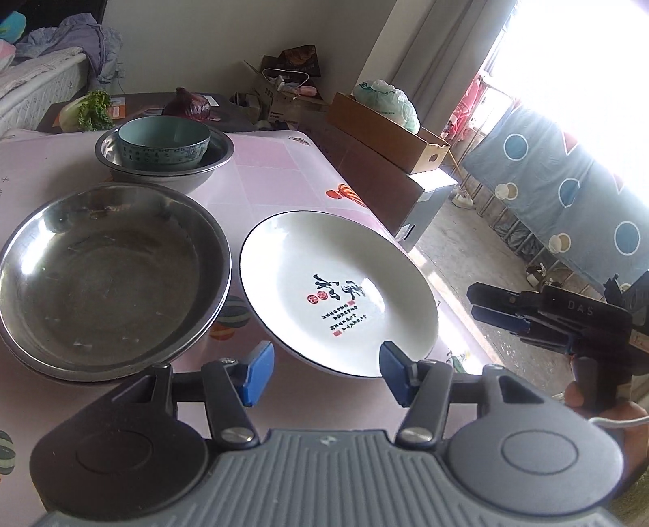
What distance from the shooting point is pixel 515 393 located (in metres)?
0.072

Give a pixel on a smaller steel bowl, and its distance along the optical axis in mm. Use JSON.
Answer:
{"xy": [162, 162], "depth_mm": 258}

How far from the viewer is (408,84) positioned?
1.281 meters

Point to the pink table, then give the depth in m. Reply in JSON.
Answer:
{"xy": [280, 174], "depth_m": 0.411}

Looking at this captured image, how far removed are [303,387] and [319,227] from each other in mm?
167

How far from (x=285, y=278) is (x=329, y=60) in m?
1.645

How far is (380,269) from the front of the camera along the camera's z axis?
0.317 m

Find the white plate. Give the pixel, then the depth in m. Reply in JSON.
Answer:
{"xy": [337, 292], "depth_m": 0.285}

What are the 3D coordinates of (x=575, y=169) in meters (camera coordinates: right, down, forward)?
(1.722, -0.736, 1.473)

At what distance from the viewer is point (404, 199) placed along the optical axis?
91.5 cm

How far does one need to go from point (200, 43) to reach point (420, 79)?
124.3 cm

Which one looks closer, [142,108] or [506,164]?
[142,108]

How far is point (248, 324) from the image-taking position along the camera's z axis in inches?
8.85

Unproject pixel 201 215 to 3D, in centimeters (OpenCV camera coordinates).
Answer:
(-10.6, -5.0, 23.4)

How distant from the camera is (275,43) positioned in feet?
4.655

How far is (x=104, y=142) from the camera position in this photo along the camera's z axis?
244 millimetres

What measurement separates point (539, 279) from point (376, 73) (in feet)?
5.516

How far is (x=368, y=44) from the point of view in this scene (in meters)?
1.162

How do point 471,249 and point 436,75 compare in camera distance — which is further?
point 471,249

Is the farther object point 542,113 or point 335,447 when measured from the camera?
point 542,113
